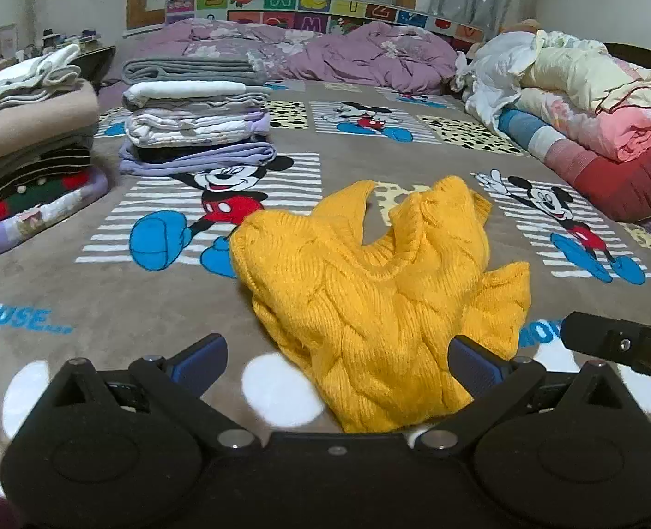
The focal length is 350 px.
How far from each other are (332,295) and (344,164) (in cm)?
42.3

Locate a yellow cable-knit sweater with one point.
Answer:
[374,293]

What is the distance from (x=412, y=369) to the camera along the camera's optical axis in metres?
0.201

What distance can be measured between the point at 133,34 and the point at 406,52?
4.741 ft

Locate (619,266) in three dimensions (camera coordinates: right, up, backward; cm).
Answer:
(50.5, -0.7, -43.1)

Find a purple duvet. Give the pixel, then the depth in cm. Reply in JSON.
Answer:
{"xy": [337, 53], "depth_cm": 133.1}

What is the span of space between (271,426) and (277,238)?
0.460ft

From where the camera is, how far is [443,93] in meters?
1.357

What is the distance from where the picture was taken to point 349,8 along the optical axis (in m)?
1.389

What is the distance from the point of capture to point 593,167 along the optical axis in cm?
60.2

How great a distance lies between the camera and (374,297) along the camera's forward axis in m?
0.218

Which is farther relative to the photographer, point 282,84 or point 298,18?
point 298,18

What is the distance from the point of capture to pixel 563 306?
0.347 metres

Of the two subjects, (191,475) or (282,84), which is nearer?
(191,475)

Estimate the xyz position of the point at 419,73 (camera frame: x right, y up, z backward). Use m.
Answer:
(0.398, 0.817, -1.269)

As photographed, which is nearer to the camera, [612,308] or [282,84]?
[612,308]

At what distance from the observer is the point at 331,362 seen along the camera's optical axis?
0.215 meters

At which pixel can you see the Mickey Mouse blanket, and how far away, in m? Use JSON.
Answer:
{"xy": [106, 293], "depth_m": 0.298}

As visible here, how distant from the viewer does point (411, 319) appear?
205mm

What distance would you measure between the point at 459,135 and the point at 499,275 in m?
0.712
